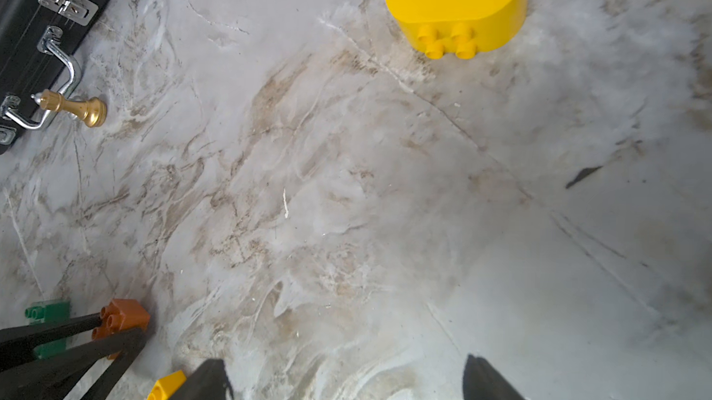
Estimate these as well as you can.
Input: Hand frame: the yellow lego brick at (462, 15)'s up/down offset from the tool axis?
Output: up 3.4 in
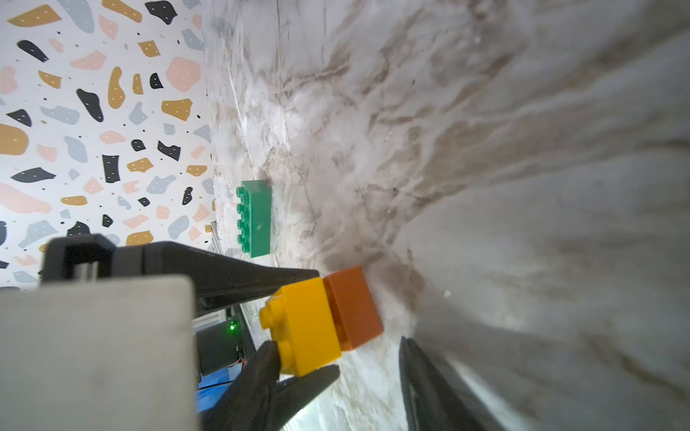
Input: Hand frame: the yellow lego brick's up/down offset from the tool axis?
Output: up 0.4 in
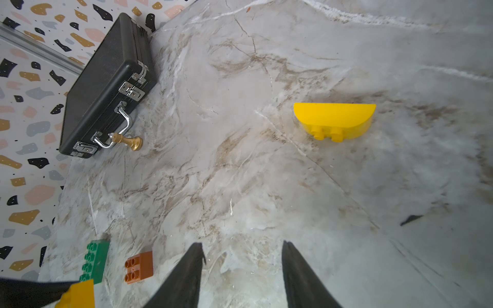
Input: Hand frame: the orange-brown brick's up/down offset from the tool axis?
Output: down 6.2 in
